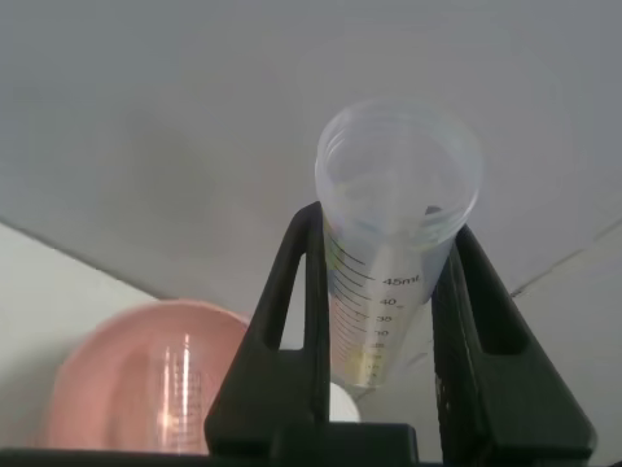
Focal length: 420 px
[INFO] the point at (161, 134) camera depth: 0.252 meters
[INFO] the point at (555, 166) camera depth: 0.261 meters
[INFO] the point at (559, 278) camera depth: 0.320 meters
